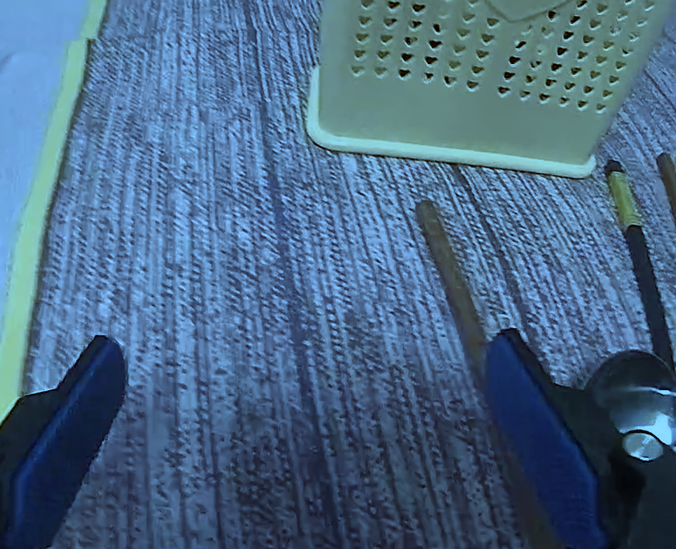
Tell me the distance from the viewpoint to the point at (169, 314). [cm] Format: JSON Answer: {"result_cm": 16.0}
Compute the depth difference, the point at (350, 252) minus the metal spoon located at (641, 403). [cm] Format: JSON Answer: {"result_cm": 4.8}
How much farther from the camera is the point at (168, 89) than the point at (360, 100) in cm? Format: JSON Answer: {"result_cm": 2.9}
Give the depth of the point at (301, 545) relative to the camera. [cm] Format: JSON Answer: {"result_cm": 12.6}
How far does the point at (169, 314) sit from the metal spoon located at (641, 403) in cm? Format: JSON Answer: {"result_cm": 14.3}
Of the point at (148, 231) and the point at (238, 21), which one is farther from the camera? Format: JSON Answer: {"result": "point at (238, 21)"}
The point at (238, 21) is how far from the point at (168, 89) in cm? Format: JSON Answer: {"result_cm": 7.0}
